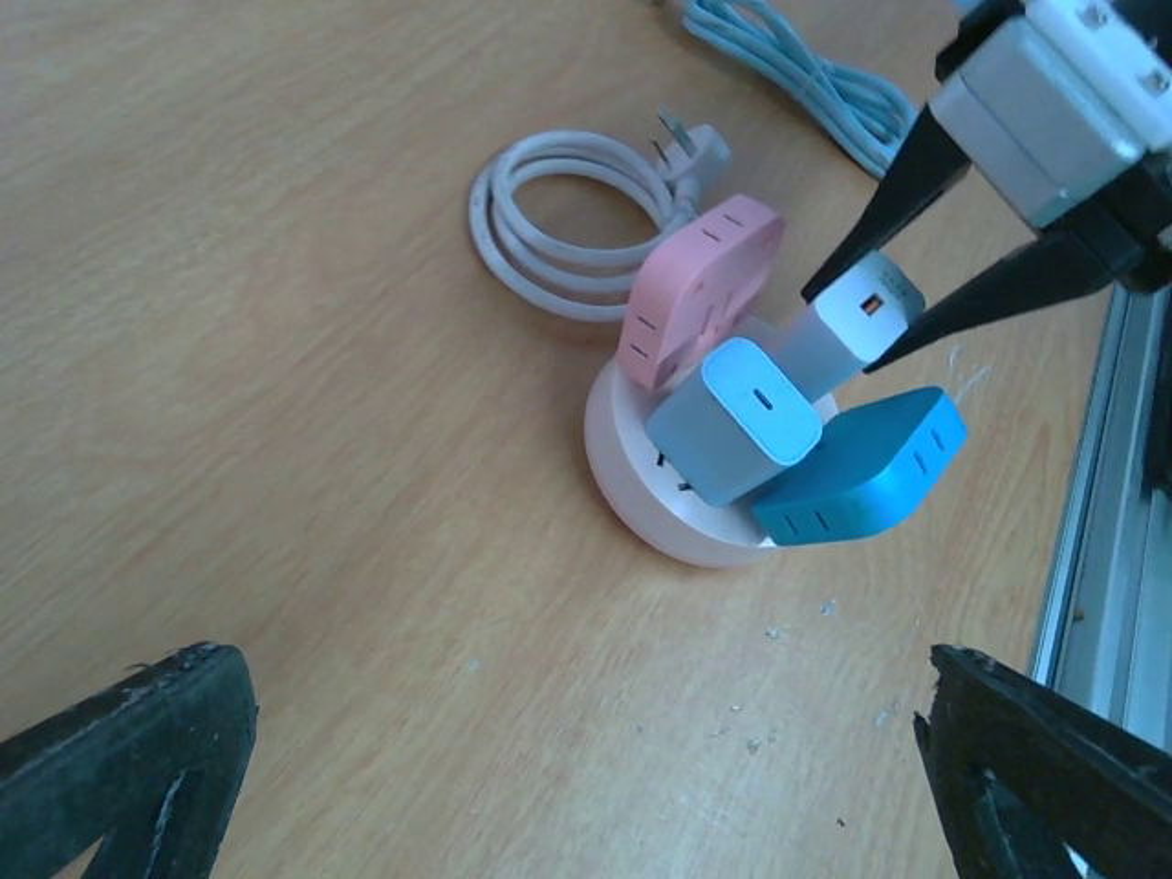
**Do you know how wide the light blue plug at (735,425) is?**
Width-wise, the light blue plug at (735,425) comes in at 1.8 inches.

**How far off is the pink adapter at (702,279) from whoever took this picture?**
In this image, the depth of the pink adapter at (702,279) is roughly 8.7 inches.

